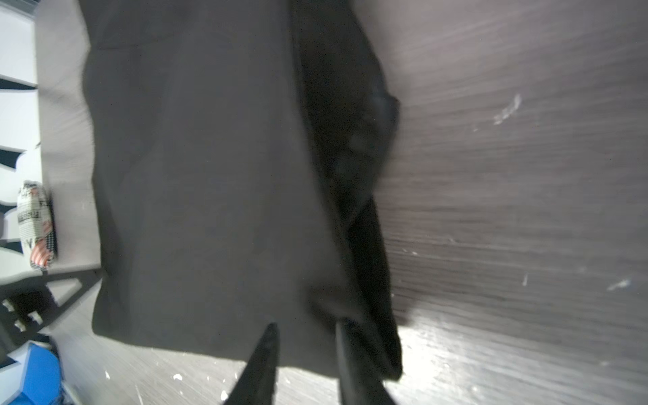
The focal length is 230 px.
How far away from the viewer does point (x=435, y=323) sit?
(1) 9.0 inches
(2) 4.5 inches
2
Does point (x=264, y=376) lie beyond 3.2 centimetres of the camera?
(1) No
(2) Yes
2
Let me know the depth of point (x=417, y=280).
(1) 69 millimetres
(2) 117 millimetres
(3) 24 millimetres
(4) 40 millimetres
2
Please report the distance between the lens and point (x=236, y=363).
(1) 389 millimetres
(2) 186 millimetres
2
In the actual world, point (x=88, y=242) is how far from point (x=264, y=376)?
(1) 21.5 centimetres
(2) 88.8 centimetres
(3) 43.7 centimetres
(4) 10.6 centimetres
3
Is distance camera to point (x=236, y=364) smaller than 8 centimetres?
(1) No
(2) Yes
1
